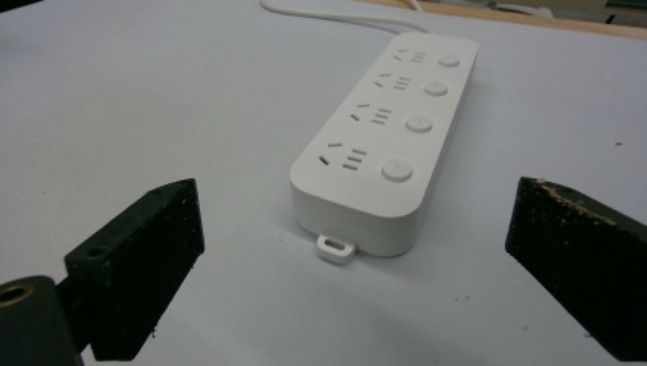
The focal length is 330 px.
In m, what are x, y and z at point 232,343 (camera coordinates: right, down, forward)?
(-0.038, 0.067, 0.137)

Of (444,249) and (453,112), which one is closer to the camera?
(444,249)

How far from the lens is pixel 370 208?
5.87 inches

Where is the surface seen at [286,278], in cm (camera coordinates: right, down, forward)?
(-1.8, 4.6, 15.9)

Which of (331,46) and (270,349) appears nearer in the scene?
(270,349)

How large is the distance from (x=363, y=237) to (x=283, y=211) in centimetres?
5.4

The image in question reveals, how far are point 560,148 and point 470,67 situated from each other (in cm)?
8.0

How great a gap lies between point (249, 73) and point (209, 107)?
6.1 centimetres

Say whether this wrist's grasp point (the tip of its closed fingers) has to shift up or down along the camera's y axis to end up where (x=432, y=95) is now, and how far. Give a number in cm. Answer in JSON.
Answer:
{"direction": "up", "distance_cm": 6.3}

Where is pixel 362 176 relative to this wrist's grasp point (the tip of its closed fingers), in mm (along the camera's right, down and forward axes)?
(11, -10, 51)

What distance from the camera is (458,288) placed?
0.493 ft

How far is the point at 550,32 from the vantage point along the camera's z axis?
0.336m

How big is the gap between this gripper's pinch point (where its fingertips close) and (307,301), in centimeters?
6.2

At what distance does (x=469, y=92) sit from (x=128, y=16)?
472mm

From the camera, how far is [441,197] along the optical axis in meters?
0.191

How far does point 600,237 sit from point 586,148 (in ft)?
0.618

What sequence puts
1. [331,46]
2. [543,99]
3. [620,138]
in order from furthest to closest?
[331,46] → [543,99] → [620,138]

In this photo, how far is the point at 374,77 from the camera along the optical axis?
0.234 m

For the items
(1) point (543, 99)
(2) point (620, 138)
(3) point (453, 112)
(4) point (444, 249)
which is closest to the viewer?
(4) point (444, 249)

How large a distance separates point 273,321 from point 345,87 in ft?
0.672

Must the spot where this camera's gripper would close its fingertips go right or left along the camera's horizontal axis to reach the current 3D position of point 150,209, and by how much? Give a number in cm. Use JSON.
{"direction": "left", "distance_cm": 4.8}

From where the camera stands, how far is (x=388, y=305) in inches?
5.77

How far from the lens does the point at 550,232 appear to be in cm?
7.9

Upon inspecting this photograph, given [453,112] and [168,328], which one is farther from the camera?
[453,112]

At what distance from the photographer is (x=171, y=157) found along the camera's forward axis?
0.753 feet

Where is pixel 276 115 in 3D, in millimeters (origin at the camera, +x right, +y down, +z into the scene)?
(-36, -53, 262)

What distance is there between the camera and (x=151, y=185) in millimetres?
210
